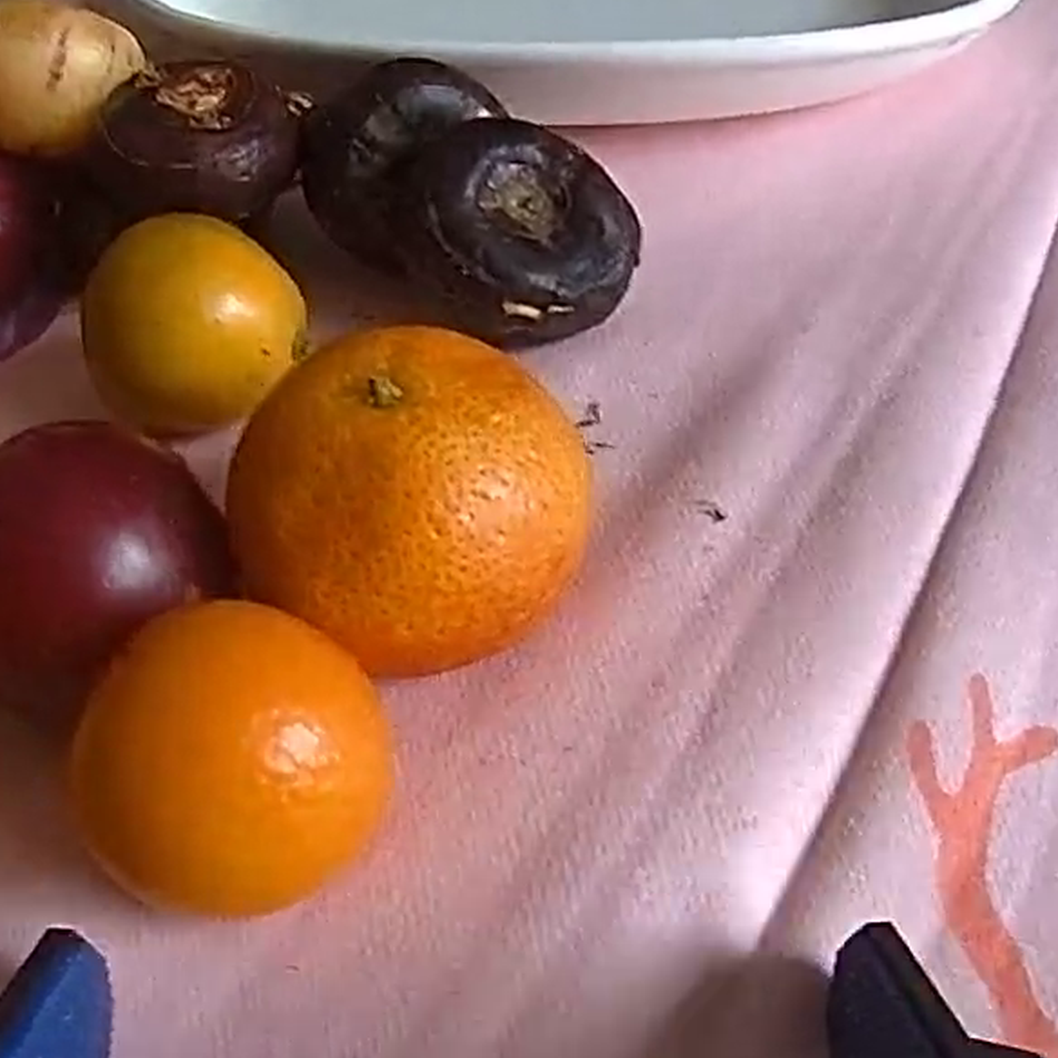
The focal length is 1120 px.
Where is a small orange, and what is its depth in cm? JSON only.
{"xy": [230, 769], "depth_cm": 11.3}
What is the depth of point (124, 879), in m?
0.120
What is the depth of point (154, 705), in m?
0.115
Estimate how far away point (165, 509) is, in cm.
13.5
